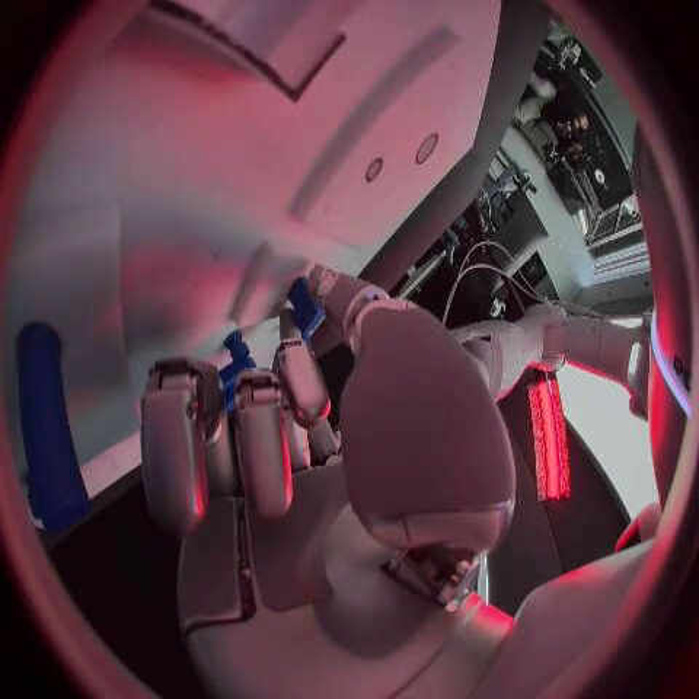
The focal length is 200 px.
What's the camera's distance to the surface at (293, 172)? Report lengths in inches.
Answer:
Around 2.7 in
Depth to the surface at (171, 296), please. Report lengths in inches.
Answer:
Around 2.5 in
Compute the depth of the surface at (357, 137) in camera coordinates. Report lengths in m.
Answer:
Around 0.069 m
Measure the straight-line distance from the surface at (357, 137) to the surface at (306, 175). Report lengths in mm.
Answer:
Around 28 mm
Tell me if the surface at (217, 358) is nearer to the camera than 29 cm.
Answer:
Yep
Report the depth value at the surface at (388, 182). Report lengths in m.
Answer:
Around 0.113 m
